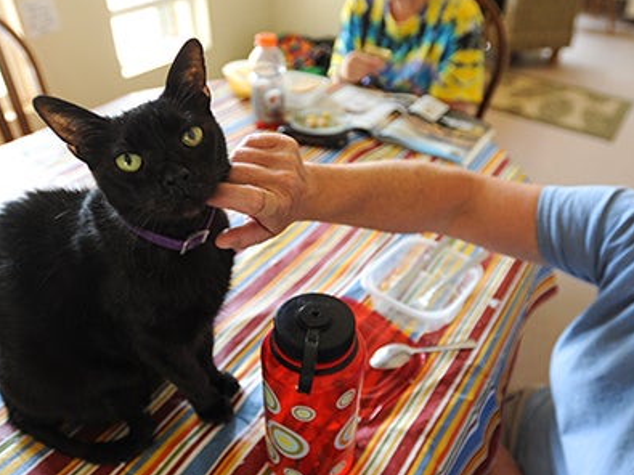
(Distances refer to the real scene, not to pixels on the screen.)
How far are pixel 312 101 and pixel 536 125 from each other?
2371 millimetres

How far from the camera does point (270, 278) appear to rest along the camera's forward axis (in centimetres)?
90

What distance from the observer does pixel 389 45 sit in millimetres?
1784

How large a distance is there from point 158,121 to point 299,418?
0.37 metres

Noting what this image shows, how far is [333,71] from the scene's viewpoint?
1710mm

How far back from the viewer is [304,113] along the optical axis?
52.6 inches

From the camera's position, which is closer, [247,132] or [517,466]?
[517,466]

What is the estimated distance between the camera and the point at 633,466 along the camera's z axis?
615 mm

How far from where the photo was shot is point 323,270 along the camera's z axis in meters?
0.91

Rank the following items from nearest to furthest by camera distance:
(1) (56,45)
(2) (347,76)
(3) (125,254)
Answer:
(3) (125,254)
(2) (347,76)
(1) (56,45)

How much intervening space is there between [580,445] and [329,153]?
0.79m

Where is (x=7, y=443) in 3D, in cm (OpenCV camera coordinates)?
(-39, 26, 65)

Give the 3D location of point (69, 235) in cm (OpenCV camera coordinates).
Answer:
(-32, 0, 67)

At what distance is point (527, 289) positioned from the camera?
0.92m

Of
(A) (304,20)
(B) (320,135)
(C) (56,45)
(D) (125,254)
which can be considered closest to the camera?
(D) (125,254)

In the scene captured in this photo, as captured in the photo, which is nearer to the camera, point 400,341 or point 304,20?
point 400,341

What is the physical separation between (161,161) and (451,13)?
142 cm

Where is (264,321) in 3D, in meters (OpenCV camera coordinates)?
(-0.08, 0.14, 0.83)

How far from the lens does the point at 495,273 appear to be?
2.91ft

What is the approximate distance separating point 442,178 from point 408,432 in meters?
0.40

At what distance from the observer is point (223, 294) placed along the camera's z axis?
0.68 metres

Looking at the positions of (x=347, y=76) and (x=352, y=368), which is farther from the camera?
(x=347, y=76)

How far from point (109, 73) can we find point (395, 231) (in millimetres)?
2055
